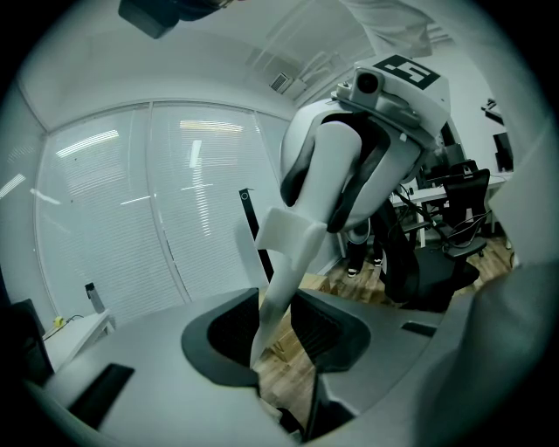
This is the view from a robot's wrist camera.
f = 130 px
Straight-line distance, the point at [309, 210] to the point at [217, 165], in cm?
124.2 cm
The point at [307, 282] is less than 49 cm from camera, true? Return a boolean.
false
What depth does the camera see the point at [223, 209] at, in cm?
105.8 cm
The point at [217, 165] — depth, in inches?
41.9 in
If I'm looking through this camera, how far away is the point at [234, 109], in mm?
1234 mm
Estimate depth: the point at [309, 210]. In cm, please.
8.2 cm
